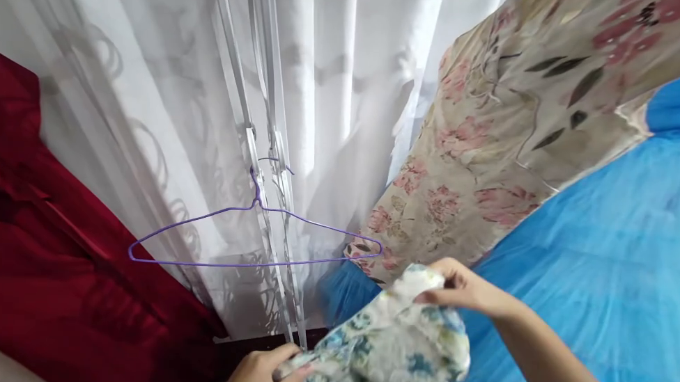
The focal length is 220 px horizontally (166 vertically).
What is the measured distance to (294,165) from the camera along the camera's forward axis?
560mm

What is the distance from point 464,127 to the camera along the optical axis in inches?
19.79

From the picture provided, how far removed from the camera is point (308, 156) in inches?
23.25

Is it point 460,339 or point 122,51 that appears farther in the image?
point 122,51

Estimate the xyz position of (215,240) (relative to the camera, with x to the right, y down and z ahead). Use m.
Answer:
(-0.426, 0.224, 0.677)

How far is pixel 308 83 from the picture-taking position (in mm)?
483

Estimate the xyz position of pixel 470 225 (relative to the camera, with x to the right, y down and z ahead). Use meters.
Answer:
(0.241, 0.087, 0.474)

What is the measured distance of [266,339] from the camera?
119.0cm

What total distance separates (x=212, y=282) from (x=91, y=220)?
1.538 ft

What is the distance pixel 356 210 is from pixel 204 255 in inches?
21.73

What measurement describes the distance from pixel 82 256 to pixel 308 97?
0.674 metres

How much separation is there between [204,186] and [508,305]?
2.241ft

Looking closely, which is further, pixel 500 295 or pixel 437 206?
pixel 437 206

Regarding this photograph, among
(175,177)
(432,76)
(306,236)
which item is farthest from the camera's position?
(306,236)

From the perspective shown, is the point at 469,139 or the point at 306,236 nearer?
the point at 469,139

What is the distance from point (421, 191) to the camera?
0.622 metres

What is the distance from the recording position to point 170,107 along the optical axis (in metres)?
0.448

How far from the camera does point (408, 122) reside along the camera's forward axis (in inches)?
26.23

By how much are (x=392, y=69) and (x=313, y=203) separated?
0.491 metres

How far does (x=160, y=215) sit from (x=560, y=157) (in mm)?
822

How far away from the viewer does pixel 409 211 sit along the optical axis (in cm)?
64.8

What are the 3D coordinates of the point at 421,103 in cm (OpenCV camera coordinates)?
(21.6, -32.1, 66.6)

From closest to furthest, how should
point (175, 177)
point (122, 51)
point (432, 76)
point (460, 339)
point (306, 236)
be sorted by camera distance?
point (460, 339), point (122, 51), point (175, 177), point (432, 76), point (306, 236)
